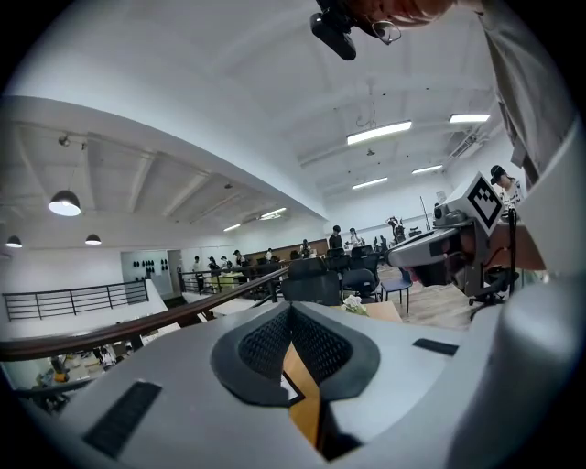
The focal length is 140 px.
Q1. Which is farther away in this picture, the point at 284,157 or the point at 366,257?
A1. point at 284,157

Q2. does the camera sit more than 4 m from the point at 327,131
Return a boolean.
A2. false

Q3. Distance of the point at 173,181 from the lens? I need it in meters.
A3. 2.97

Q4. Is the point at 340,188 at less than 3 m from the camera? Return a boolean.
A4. false

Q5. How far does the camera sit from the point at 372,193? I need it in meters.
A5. 4.75

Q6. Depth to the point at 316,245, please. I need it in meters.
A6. 5.48

